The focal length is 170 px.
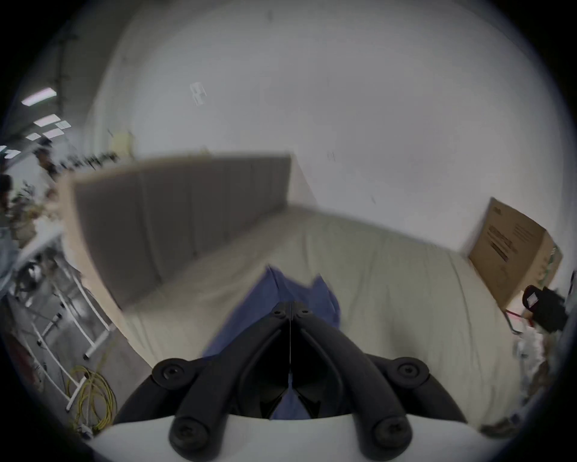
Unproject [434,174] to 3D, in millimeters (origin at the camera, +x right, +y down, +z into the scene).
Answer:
(920, -362, 782)

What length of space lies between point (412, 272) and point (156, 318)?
0.92 m

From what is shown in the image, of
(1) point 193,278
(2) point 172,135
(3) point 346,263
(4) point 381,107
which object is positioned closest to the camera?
(1) point 193,278

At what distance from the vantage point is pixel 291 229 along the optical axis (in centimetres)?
84.0

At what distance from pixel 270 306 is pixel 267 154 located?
702 mm

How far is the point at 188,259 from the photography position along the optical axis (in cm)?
50.7

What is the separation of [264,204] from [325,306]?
62.8 centimetres

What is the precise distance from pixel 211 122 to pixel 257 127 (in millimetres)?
522

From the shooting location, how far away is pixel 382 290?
501 mm

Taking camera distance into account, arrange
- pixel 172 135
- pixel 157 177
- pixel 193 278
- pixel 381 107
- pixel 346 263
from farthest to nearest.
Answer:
pixel 172 135 > pixel 381 107 > pixel 346 263 > pixel 193 278 > pixel 157 177

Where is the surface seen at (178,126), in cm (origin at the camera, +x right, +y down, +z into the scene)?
(-124.8, -118.5, 142.5)

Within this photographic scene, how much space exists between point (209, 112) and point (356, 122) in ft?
4.20

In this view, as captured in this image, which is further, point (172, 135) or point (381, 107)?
point (172, 135)

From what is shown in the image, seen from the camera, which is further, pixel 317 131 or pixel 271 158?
pixel 317 131

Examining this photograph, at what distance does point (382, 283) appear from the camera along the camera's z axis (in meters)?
0.54

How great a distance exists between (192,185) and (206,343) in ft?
1.38

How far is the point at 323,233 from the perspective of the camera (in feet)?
2.77

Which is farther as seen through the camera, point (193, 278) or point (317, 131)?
point (317, 131)

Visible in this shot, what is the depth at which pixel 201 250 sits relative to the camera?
0.55 m

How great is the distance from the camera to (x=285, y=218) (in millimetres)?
966

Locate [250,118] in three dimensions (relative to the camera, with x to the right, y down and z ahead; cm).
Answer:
(-29.3, -88.0, 111.5)

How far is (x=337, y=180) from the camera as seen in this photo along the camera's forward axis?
1.07 metres

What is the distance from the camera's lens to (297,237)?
2.555 feet
